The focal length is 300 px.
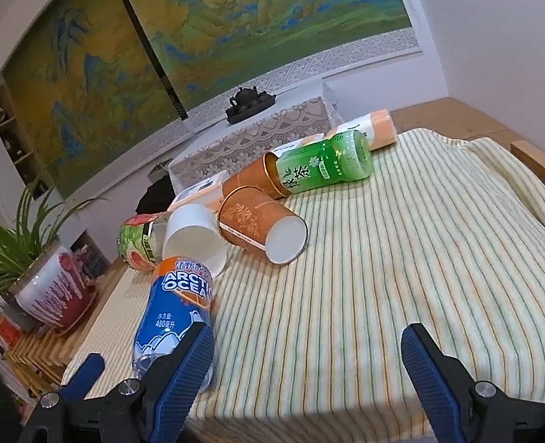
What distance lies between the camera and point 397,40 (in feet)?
4.591

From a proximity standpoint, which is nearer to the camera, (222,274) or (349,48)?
(222,274)

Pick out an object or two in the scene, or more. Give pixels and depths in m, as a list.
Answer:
- striped-cloth bench (403, 279): 0.216 m

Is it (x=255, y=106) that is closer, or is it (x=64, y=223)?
(x=255, y=106)

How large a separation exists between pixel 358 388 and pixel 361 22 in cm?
178.6

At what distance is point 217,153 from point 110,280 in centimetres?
74.3

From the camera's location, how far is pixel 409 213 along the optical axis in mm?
282

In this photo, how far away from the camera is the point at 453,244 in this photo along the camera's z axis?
8.55 inches

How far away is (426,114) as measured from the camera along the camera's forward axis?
4.525ft

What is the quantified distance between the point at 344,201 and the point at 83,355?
16.60 inches

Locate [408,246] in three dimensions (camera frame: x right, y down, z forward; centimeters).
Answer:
(11.9, 2.1, 24.4)

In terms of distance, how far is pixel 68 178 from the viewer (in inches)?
85.58

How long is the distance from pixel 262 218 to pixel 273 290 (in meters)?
0.069

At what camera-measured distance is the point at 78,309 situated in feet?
1.564

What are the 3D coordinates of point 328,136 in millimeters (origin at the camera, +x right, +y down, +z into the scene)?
(86, -135, 460)

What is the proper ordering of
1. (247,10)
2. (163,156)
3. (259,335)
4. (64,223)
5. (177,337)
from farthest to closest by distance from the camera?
(64,223)
(163,156)
(247,10)
(259,335)
(177,337)

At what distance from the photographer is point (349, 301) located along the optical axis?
22.8 cm

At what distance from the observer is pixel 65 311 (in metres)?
0.452
